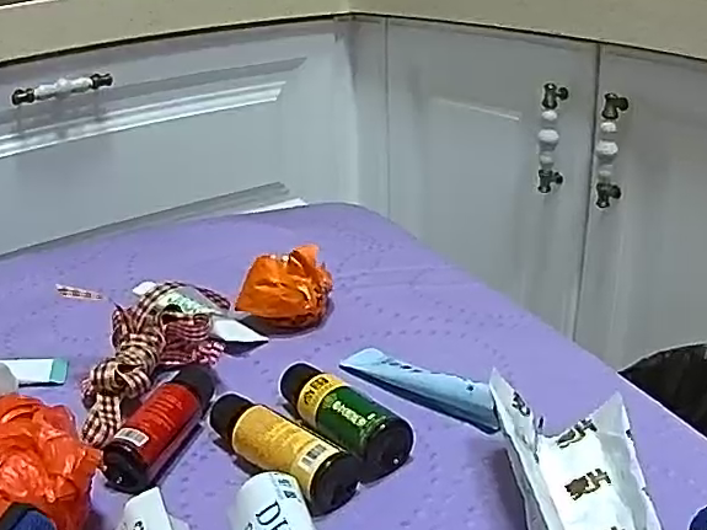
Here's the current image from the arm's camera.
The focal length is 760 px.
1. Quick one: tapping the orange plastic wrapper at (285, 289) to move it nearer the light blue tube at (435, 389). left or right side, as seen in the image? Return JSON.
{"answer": "left"}
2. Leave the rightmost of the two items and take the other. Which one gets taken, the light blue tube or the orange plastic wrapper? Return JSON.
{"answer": "the orange plastic wrapper"}
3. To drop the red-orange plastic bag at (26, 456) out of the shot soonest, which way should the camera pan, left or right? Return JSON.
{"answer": "right"}
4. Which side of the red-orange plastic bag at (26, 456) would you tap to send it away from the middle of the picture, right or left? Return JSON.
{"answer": "right"}
